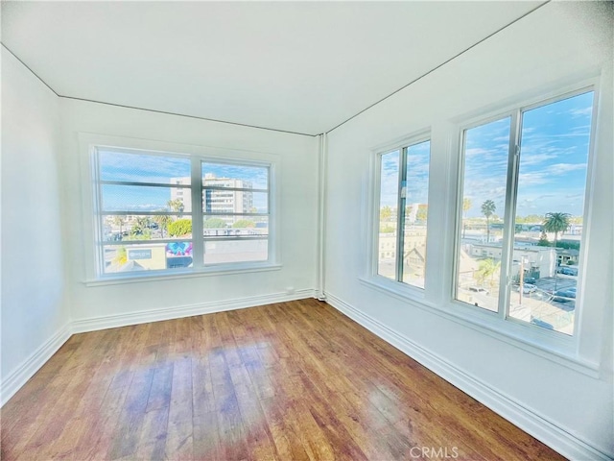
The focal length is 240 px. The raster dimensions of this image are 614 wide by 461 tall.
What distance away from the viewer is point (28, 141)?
6.85ft

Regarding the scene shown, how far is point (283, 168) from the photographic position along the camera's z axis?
368 cm

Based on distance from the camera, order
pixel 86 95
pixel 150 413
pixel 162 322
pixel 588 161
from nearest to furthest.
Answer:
pixel 588 161
pixel 150 413
pixel 86 95
pixel 162 322

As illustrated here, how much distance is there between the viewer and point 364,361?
225 cm

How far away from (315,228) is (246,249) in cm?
113

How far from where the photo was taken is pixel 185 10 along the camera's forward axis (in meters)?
1.49

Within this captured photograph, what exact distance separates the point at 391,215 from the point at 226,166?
90.7 inches

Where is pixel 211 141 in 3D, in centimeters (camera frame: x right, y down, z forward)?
(-126, -117, 323)

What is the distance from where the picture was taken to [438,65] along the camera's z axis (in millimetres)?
2027

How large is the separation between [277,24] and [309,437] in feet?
8.50

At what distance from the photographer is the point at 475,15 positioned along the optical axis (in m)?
1.52

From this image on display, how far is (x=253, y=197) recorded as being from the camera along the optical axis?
3.63m

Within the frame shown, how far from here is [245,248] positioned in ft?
11.8

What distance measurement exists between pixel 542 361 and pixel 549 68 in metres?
1.74

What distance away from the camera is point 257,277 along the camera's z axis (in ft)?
11.9

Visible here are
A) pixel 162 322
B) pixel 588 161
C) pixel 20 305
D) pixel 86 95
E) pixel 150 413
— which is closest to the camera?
pixel 588 161

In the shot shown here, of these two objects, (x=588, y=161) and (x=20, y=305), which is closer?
(x=588, y=161)

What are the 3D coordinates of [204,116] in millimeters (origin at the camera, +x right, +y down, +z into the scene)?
(-1296, -1442, 3105)

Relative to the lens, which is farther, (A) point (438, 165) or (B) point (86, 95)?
(B) point (86, 95)

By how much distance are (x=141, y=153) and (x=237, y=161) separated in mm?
1135

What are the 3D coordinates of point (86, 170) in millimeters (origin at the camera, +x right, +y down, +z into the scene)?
(-2428, -661, 2701)

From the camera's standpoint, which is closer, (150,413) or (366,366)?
(150,413)

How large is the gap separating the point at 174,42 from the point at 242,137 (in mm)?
1631
